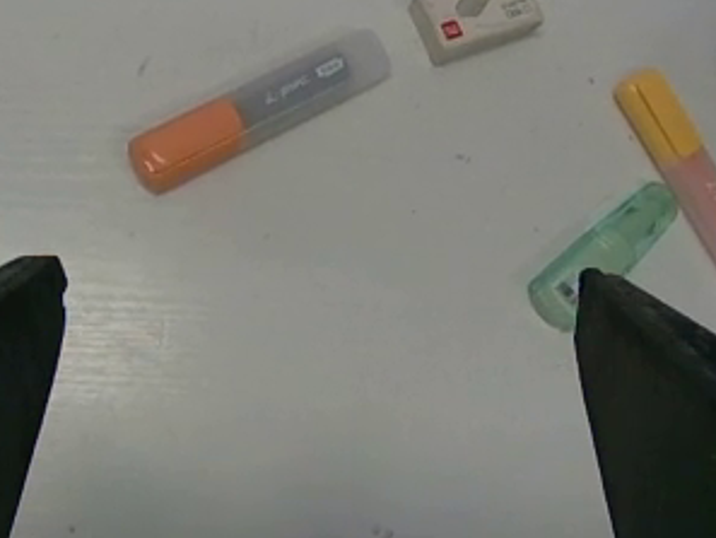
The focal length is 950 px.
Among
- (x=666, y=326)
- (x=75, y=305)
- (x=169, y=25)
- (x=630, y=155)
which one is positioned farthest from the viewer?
(x=630, y=155)

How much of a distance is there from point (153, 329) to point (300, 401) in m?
0.065

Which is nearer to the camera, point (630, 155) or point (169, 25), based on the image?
point (169, 25)

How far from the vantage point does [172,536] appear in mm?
364

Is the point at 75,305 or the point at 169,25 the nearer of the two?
the point at 75,305

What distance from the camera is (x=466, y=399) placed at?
399 millimetres

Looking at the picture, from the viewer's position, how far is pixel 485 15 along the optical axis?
16.30 inches

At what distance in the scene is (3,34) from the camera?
378 millimetres

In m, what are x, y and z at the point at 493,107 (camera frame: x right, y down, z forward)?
(0.061, -0.073, 0.424)

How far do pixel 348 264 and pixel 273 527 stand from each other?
107 mm

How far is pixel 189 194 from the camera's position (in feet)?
1.264

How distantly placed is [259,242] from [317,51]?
8.5cm

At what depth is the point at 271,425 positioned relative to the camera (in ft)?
1.242

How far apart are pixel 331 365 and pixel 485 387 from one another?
0.066 metres

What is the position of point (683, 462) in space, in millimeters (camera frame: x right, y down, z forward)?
(35, 20, 103)

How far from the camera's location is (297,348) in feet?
1.266

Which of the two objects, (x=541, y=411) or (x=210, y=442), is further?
(x=541, y=411)

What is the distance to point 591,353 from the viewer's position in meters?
0.139

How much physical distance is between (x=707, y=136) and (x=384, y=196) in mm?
165

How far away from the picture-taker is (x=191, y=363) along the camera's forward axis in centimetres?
37.5

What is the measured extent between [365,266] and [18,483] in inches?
10.59

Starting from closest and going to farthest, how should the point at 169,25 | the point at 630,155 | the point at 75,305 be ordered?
the point at 75,305, the point at 169,25, the point at 630,155

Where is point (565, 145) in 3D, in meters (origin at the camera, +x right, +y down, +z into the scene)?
(0.095, -0.056, 0.430)
